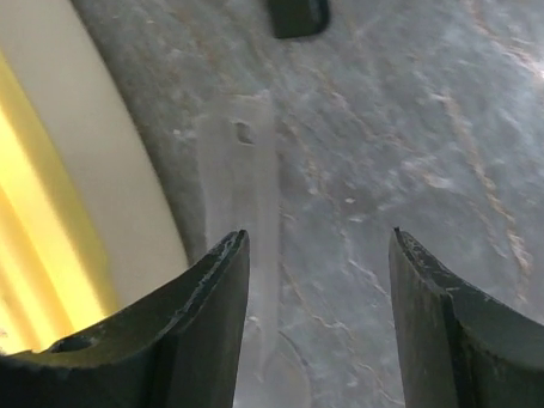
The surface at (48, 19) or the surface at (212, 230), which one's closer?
surface at (48, 19)
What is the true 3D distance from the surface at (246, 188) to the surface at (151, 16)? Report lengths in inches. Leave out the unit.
3.0
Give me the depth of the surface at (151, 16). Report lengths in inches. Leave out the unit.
7.8
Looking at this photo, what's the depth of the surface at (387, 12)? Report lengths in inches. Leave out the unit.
6.5
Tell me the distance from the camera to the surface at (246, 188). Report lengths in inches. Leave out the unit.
8.5
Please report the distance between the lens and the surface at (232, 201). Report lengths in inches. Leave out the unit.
8.7
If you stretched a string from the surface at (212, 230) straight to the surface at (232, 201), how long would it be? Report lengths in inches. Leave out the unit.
0.7
